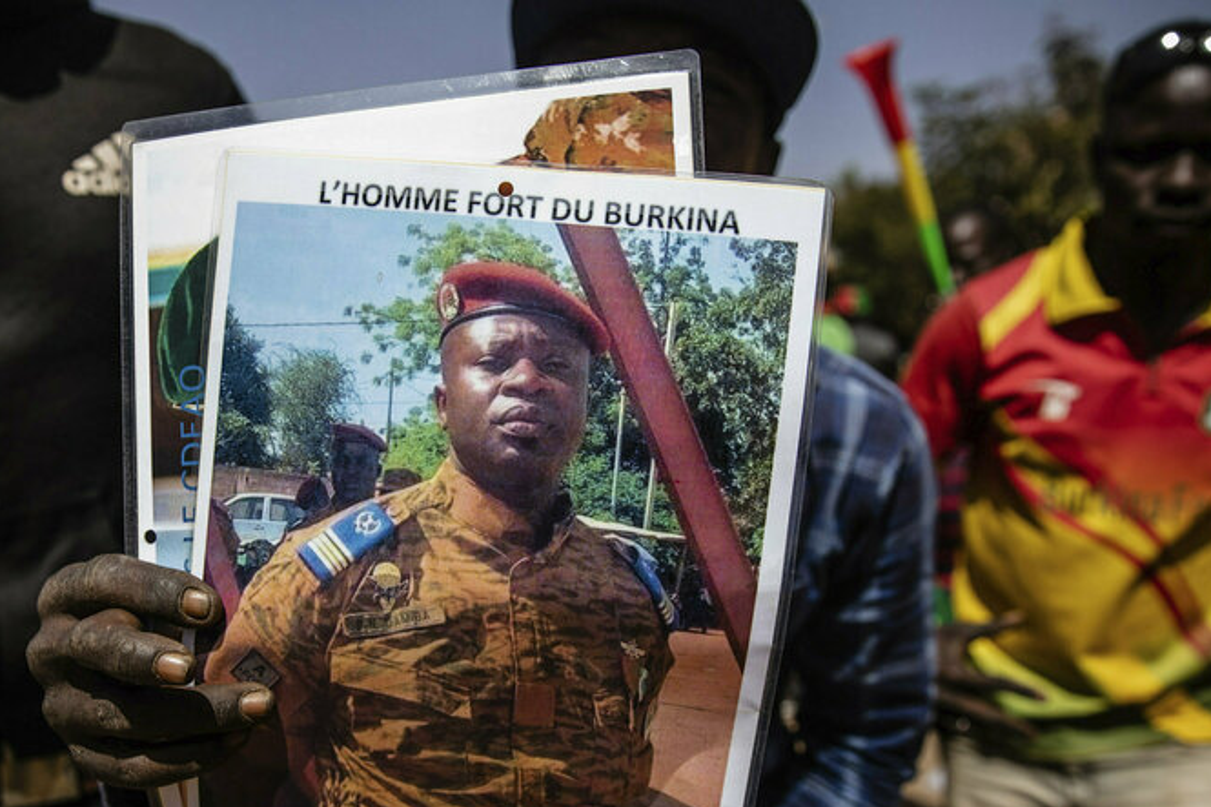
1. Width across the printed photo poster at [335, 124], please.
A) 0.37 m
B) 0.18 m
B
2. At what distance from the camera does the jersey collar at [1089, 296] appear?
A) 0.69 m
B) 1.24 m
B
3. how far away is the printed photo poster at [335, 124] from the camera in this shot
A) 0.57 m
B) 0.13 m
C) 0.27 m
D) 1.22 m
A
